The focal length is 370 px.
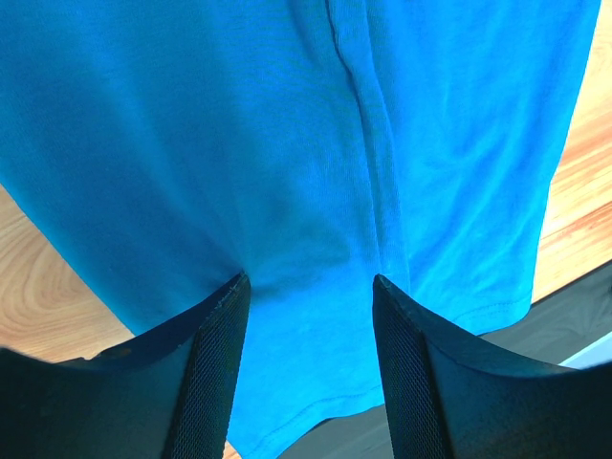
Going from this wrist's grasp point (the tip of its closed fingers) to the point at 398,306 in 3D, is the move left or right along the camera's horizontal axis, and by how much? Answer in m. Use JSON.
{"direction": "right", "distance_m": 0.026}

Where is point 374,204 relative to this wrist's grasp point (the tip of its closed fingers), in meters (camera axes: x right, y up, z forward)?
(0.027, 0.032, 0.005)

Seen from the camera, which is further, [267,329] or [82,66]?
[267,329]

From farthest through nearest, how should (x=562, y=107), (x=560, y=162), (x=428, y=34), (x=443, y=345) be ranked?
1. (x=560, y=162)
2. (x=562, y=107)
3. (x=428, y=34)
4. (x=443, y=345)

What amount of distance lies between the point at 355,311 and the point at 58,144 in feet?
0.459

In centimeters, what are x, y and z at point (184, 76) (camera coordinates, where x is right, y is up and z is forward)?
(-3.5, 4.3, 10.1)

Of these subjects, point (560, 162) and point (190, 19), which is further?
point (560, 162)

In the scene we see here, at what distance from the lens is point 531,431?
0.153 ft

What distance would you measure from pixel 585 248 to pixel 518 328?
74 millimetres

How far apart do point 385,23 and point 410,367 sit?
0.328 feet

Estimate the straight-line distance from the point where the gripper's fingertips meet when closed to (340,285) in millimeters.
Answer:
27

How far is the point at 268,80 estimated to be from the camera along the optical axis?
110mm

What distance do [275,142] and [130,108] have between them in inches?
1.71

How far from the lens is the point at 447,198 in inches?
6.64

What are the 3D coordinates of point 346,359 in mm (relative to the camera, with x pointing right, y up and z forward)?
(19, -69, 203)

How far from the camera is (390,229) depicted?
163 mm

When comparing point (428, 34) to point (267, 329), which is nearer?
point (428, 34)

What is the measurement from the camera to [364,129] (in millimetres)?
133

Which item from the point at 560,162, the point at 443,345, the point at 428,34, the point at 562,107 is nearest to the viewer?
the point at 443,345

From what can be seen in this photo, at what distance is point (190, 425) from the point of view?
7.8cm

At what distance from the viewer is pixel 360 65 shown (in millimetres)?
118

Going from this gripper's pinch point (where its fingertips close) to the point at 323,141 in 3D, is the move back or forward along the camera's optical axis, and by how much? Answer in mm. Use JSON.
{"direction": "back", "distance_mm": 20}

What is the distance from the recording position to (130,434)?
5.8cm

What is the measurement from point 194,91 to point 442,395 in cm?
9.7

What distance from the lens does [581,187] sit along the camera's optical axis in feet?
0.704

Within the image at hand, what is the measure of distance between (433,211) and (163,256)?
11.6 cm

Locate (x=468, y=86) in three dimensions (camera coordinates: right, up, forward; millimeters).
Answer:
(58, 55, 139)
